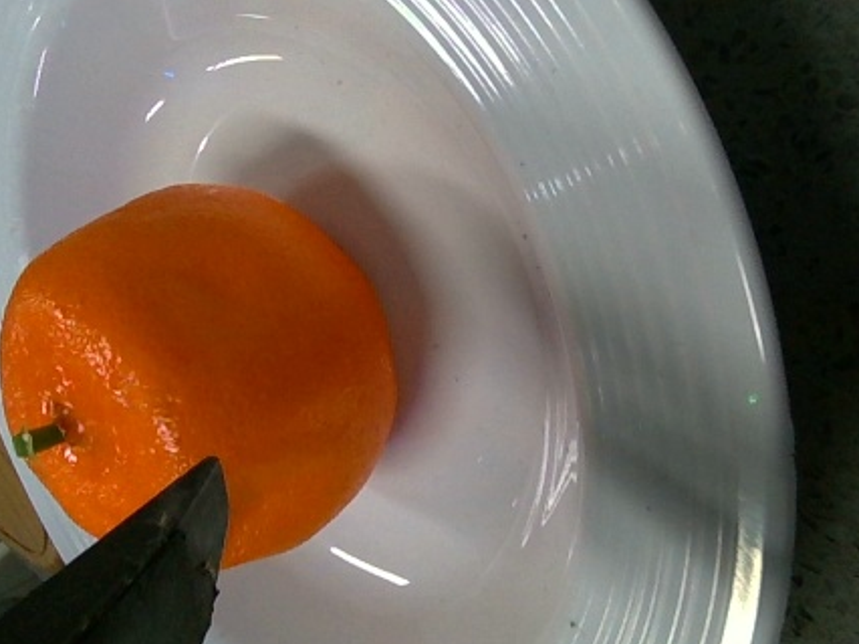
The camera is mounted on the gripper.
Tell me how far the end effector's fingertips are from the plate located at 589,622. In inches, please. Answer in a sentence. Distance from the claw tips to the plate located at 589,622 is estimated at 1.4 inches.
